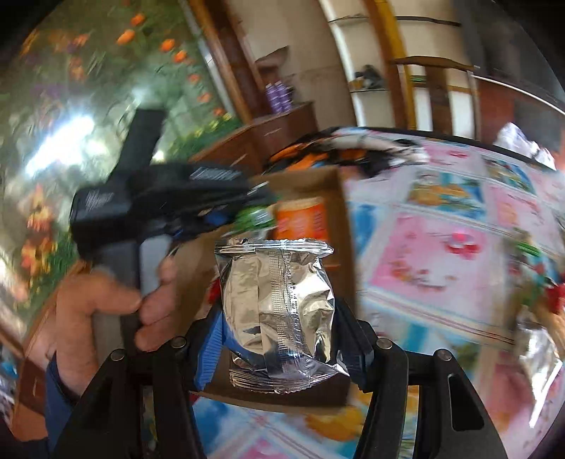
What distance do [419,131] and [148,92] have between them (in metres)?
1.158

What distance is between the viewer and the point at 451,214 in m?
0.216

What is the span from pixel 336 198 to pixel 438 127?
0.894 meters

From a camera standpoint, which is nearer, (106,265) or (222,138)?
(106,265)

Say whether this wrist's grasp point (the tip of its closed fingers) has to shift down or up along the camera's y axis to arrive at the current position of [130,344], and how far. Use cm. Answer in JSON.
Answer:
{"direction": "down", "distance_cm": 2.3}

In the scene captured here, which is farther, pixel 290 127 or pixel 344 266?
pixel 290 127

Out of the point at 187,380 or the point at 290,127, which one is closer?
the point at 187,380

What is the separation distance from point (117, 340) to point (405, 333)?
0.208 meters

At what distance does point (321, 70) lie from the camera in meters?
1.190

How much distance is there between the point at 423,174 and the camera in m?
0.296

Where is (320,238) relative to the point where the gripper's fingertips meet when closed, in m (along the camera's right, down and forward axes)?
(0.041, -0.042, 0.091)

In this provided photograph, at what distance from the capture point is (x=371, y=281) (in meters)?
0.196

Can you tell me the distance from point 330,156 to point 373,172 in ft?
0.382

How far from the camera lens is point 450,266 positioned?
0.171 meters

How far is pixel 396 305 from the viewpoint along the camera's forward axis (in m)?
0.168

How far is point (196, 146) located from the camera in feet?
3.367

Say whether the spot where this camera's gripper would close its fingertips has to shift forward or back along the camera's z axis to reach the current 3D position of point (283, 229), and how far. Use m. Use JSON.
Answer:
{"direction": "forward", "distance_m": 0.115}

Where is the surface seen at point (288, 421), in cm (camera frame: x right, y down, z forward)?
(0.7, 13.6, 12.5)

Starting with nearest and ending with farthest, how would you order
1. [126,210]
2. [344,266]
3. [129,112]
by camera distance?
[126,210], [344,266], [129,112]

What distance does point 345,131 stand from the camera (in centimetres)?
51.0

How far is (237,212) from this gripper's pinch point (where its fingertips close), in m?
0.112

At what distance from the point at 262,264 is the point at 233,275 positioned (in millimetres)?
17

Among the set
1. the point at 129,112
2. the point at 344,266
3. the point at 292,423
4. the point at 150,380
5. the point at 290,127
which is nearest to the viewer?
the point at 150,380

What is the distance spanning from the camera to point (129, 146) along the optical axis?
107 mm

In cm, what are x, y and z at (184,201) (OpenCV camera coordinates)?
(-5.7, -2.6, 12.1)

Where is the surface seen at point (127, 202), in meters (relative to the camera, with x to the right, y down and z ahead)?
(-0.081, -0.022, 0.094)

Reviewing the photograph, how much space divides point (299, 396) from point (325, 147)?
40.7 centimetres
